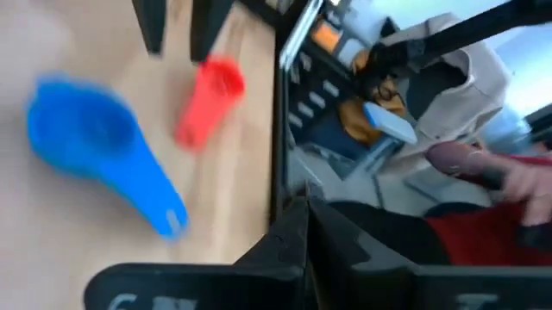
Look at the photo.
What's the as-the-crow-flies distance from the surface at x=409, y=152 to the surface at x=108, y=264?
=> 1.175 m
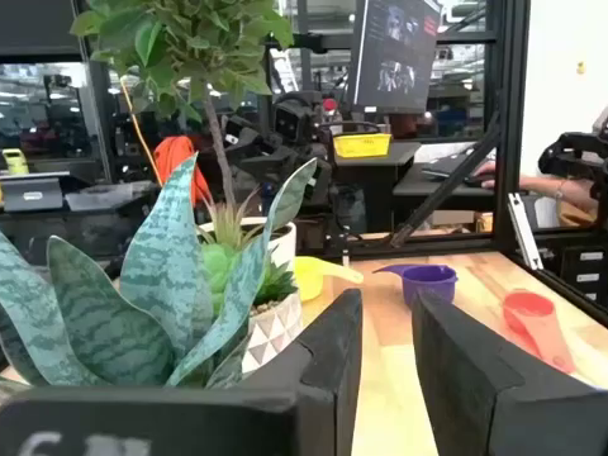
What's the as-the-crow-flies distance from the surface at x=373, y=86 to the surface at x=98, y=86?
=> 2.455 m
